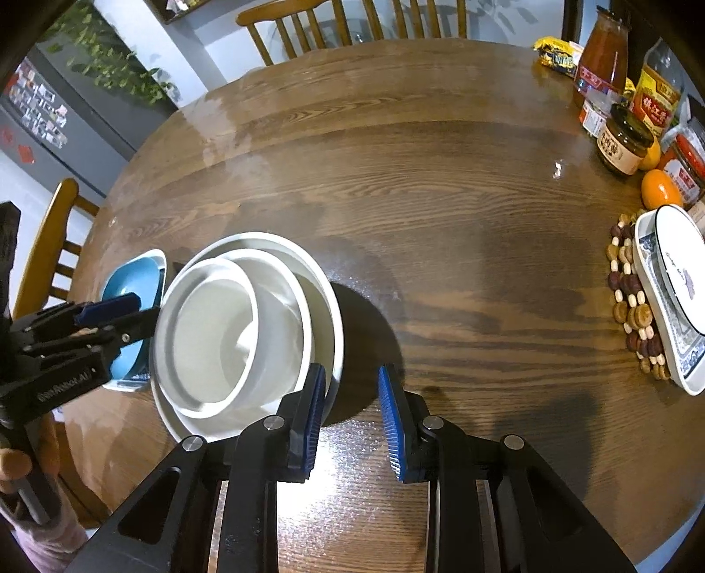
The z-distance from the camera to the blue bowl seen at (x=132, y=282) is 22.7 cm.
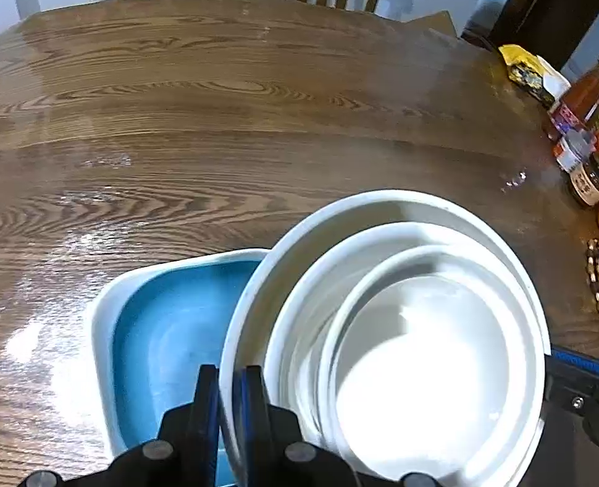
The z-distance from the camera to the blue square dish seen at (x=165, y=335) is 20.5 cm.
